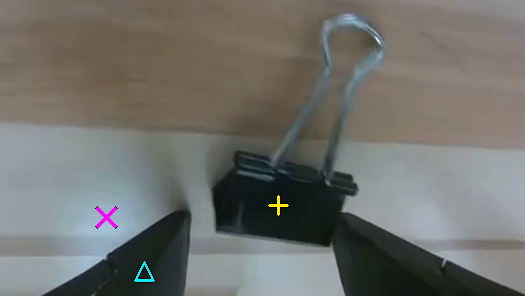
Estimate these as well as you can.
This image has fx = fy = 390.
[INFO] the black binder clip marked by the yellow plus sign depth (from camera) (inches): 4.1
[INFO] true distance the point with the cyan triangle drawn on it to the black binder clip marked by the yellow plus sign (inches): 1.8
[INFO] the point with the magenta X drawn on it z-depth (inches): 4.1
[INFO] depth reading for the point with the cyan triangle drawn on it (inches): 2.6
